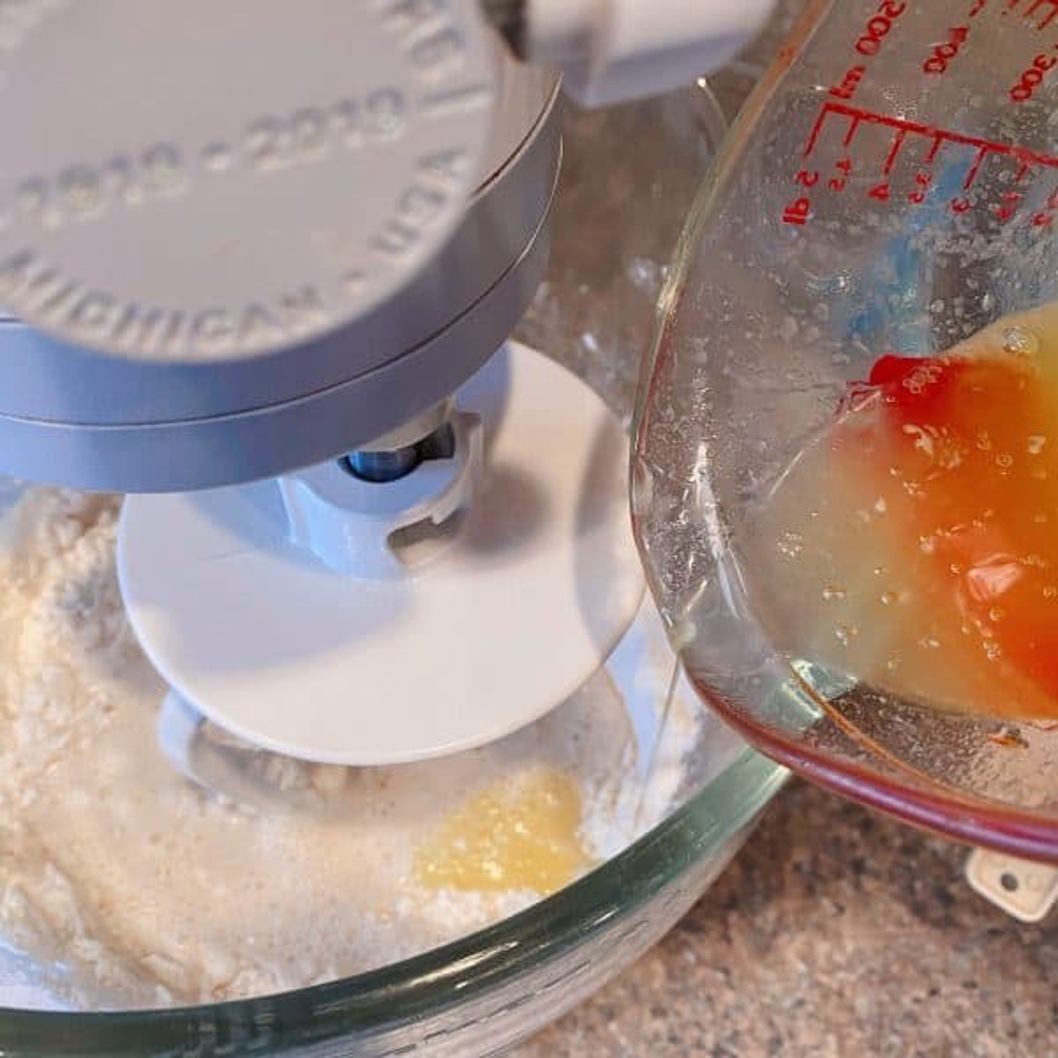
Give the true size of the melted butter at 510,838 along its longest axis. Answer: roughly 3.4 centimetres
What's the distance to the melted butter at 510,838 from the camera position? Answer: roughly 41.1 centimetres
